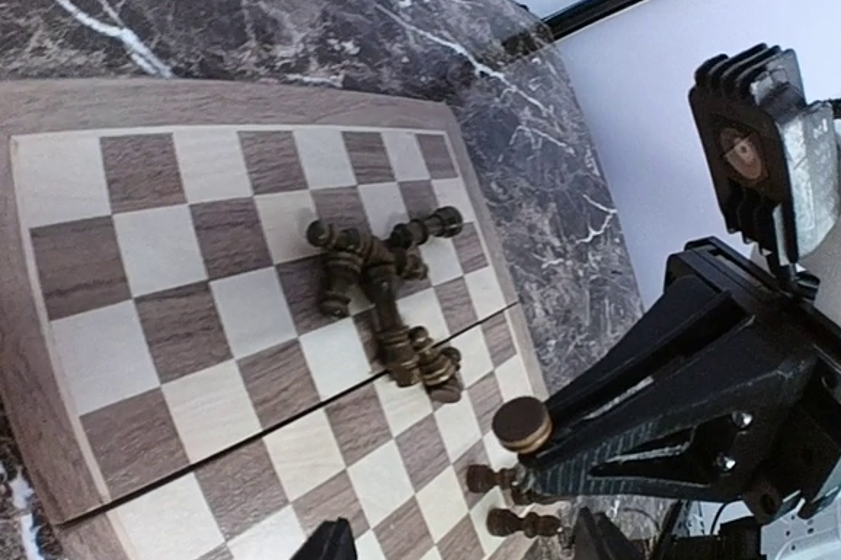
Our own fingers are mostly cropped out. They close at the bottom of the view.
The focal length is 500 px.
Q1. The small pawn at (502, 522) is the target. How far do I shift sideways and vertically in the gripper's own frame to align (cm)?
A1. 2.4 cm right; 13.5 cm down.

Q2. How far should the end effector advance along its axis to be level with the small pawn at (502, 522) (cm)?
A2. 11.0 cm.

